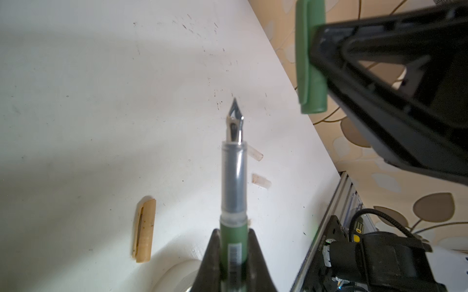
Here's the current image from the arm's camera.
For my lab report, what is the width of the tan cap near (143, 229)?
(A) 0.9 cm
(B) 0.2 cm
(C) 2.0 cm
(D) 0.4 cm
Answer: C
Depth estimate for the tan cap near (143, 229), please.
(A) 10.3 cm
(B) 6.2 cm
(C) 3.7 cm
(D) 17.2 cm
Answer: D
